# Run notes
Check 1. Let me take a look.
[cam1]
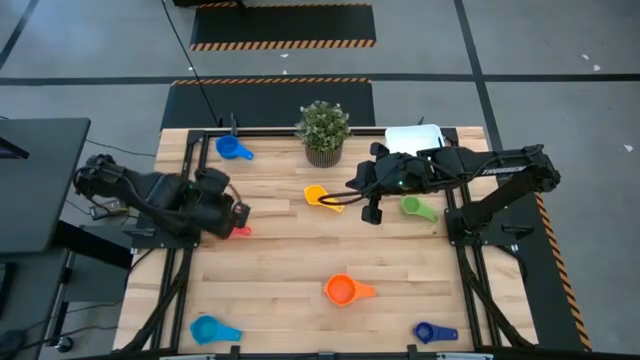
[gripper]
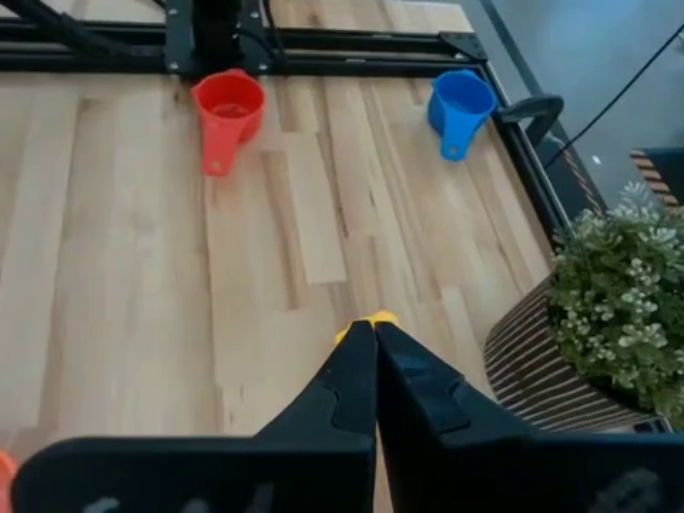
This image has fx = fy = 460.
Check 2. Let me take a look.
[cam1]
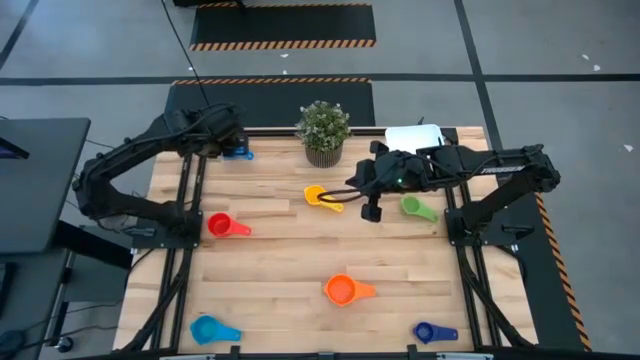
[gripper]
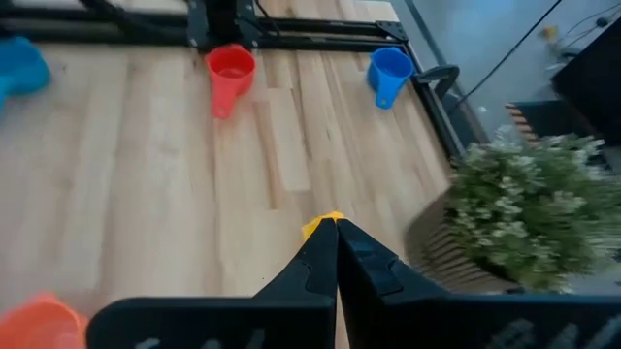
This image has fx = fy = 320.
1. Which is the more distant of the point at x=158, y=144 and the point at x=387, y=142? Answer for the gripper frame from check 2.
The point at x=387, y=142
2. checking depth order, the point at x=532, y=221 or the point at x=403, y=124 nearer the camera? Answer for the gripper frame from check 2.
The point at x=532, y=221
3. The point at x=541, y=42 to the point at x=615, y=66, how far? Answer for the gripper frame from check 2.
Roughly 79.4 cm
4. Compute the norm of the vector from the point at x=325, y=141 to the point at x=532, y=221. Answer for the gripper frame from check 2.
Roughly 31.5 cm
